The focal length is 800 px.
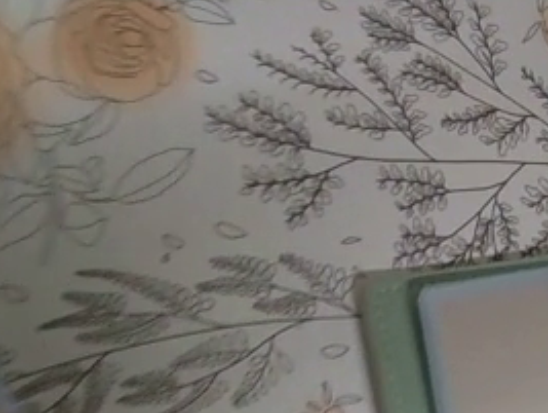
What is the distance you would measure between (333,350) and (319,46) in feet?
0.249

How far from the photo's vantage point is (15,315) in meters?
0.174

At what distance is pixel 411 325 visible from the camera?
0.636 ft

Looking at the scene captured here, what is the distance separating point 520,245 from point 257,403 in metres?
0.082

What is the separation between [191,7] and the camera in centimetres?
20.2

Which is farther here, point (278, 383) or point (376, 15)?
point (376, 15)

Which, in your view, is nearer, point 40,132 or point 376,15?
point 40,132

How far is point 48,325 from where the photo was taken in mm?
175

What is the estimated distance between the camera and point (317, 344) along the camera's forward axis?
0.614ft

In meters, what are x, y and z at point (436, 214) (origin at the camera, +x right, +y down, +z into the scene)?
(0.041, 0.002, 0.203)

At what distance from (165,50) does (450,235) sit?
0.081 m

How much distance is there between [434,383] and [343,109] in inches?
2.82

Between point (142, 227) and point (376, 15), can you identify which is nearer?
point (142, 227)

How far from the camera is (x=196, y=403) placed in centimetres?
17.7

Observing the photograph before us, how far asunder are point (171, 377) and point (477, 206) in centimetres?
8.9

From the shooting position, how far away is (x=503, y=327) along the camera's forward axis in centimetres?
19.9

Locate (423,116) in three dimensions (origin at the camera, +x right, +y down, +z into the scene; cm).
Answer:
(3.9, -2.3, 21.0)

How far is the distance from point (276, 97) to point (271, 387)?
0.229 ft

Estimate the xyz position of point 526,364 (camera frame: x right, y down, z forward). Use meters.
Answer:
(0.065, 0.040, 0.197)

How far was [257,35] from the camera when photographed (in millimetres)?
204

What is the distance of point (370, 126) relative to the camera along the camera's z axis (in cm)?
20.5
